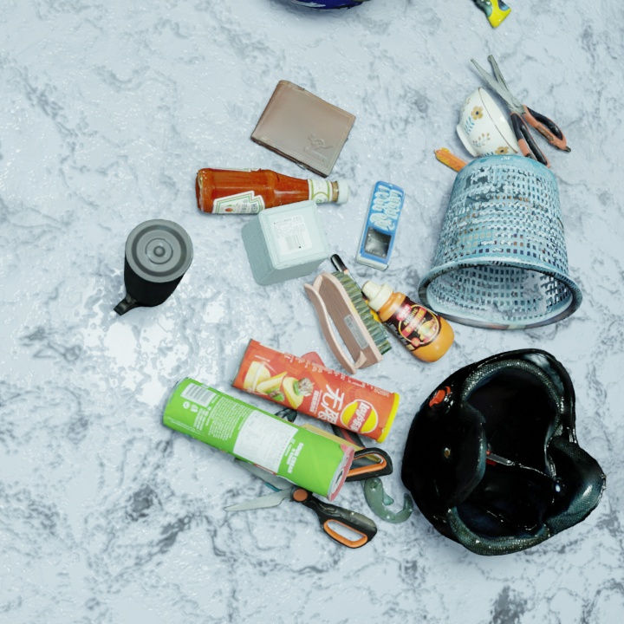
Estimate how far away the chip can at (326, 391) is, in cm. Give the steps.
Edges: (241, 362), (393, 420)
Physical size across the view ~ 21.6 cm
Size in the image = sqrt((393 - 241)**2 + (420 - 362)**2) = 163 px
Focal length ~ 800 px
Distance from the camera = focal length * physical size / size in the image = 800 * 21.6 / 163 = 106.0 cm
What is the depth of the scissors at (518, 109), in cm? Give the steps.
Edges: (471, 61), (548, 162)
Physical size across the view ~ 19.8 cm
Size in the image = sqrt((548 - 471)**2 + (162 - 61)**2) = 127 px
Distance from the camera = focal length * physical size / size in the image = 800 * 19.8 / 127 = 124.7 cm
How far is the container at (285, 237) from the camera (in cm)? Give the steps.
Edges: (246, 253), (324, 232)
Physical size across the view ~ 10.7 cm
Size in the image = sqrt((324 - 246)**2 + (253 - 232)**2) = 81 px
Distance from the camera = focal length * physical size / size in the image = 800 * 10.7 / 81 = 105.7 cm
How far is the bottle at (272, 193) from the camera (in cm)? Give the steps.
Edges: (195, 190), (349, 190)
Physical size across the view ~ 20.9 cm
Size in the image = 349 - 195 = 154 px
Distance from the camera = focal length * physical size / size in the image = 800 * 20.9 / 154 = 108.6 cm
